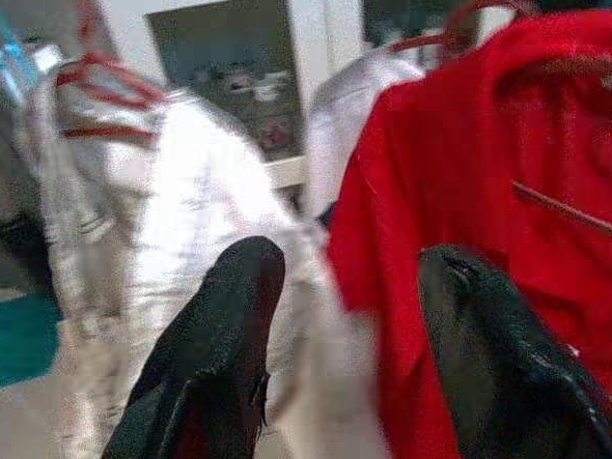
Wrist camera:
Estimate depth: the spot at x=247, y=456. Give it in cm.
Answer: It's roughly 7.3 cm from the lens.
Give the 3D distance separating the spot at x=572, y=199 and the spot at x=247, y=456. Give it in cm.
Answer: Estimated: 23.9 cm.
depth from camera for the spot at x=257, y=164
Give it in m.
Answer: About 0.276 m from the camera.
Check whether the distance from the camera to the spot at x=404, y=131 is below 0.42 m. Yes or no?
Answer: yes
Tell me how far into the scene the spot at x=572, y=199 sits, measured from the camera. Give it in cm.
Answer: Looks like 23.8 cm.
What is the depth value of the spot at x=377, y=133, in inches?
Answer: The camera is 11.9 in from the spot at x=377, y=133.
